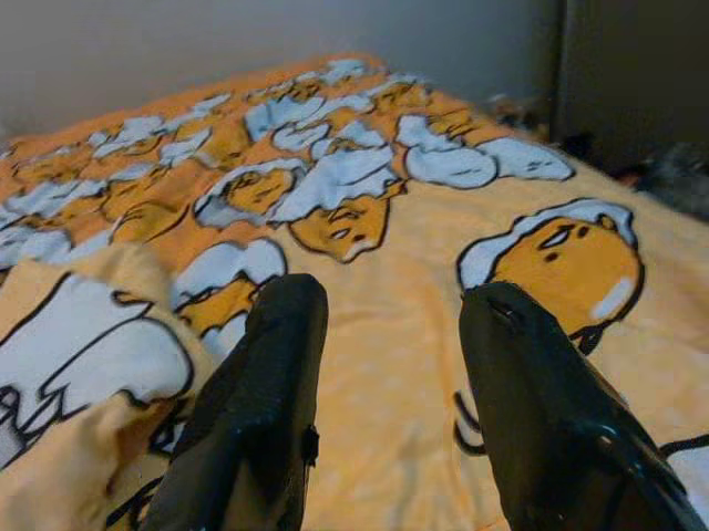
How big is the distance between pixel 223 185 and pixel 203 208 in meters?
0.063

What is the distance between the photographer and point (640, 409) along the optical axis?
270 mm

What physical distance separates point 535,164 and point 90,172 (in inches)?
30.25

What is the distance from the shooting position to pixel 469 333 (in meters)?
0.103

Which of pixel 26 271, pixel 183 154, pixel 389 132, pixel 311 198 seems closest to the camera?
pixel 26 271

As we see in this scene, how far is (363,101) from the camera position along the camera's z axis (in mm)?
807

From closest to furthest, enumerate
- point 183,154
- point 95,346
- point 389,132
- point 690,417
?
1. point 690,417
2. point 95,346
3. point 389,132
4. point 183,154

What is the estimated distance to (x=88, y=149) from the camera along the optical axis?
93.5 cm

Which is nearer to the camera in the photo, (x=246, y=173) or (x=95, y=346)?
(x=95, y=346)

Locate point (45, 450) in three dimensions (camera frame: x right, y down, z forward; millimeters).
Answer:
(-166, 98, 240)

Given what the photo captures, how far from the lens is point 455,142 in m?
0.596

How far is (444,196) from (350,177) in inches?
5.32

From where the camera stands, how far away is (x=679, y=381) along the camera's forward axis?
0.911 feet

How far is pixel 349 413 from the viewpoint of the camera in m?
0.308

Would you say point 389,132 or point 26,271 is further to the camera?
point 389,132

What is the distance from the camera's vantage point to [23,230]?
2.214 feet

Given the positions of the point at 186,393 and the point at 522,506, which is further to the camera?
the point at 186,393

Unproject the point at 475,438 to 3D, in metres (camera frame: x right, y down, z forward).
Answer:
(0.071, 0.105, 0.275)

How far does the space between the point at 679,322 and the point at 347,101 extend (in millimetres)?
666

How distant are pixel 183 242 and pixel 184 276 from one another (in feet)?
0.265

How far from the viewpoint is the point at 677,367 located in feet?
0.935

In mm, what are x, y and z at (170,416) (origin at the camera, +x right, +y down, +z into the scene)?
(-128, 102, 307)

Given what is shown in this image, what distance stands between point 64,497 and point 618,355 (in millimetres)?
334
